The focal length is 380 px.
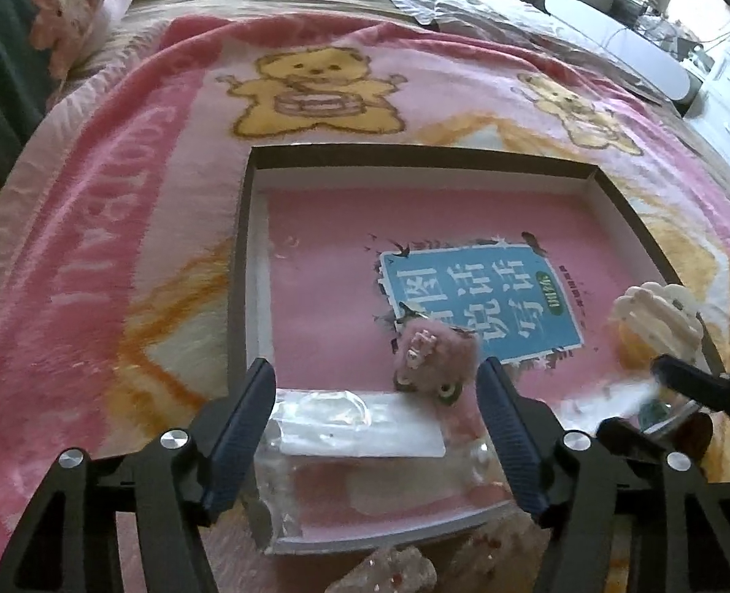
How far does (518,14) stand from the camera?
86.0cm

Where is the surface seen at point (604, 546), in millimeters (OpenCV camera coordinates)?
(41, 44, 45)

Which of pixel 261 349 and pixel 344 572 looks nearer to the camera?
pixel 344 572

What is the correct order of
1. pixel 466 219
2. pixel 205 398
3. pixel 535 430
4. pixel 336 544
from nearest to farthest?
pixel 535 430 → pixel 336 544 → pixel 205 398 → pixel 466 219

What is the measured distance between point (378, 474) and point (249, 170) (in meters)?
0.186

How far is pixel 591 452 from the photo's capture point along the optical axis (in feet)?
0.224

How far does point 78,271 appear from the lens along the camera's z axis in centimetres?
19.6

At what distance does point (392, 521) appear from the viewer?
0.479ft

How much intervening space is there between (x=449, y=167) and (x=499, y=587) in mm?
264

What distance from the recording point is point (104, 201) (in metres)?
0.229

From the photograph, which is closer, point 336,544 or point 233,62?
point 336,544

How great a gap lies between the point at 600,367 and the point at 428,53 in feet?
1.552

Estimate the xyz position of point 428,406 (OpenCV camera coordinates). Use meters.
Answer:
(0.029, 0.051, 0.169)

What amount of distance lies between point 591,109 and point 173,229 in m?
0.594

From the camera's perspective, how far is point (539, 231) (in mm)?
271

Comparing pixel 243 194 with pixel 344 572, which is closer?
pixel 344 572

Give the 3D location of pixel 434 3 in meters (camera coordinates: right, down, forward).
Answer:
(0.152, -0.654, 0.650)

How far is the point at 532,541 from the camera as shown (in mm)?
109

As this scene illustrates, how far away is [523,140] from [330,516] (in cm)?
38.1

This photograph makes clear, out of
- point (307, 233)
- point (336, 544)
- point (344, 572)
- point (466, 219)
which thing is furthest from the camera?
point (466, 219)

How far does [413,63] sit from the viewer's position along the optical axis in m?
0.424

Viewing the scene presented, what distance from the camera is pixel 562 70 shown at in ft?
1.723

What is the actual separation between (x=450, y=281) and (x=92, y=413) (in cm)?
21.9
